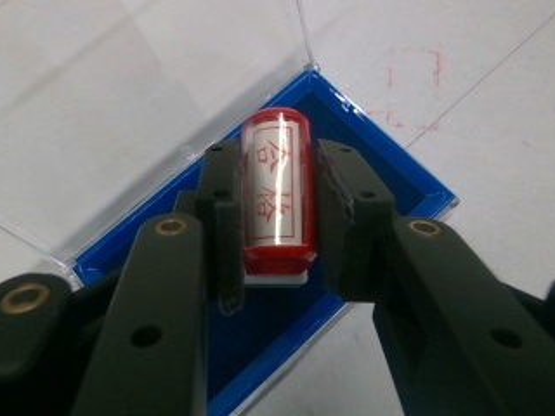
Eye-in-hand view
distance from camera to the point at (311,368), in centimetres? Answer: 15 cm
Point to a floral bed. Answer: Not in view
